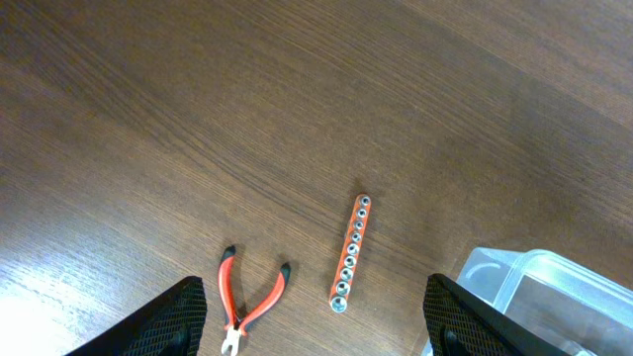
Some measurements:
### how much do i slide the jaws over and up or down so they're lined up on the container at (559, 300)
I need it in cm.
Right: 26.6 centimetres and down: 20.1 centimetres.

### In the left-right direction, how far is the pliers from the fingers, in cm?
Left: 8.0 centimetres.

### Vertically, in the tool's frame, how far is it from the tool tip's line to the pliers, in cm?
Down: 20.6 centimetres.

